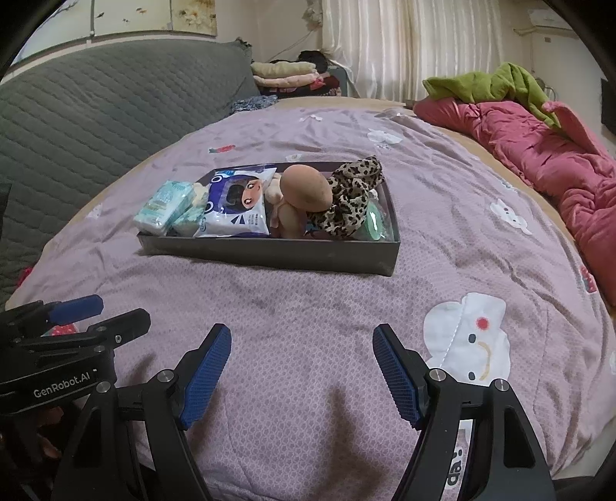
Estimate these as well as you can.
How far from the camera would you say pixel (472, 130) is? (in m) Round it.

About 0.65 m

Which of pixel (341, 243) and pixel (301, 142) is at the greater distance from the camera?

Pixel (301, 142)

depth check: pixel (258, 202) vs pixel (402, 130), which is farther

Pixel (402, 130)

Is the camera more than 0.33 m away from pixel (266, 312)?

No

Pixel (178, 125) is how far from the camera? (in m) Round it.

About 0.80 m

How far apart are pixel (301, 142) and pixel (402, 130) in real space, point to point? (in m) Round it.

About 0.32 m

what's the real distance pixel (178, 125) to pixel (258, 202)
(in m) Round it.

About 0.93 m

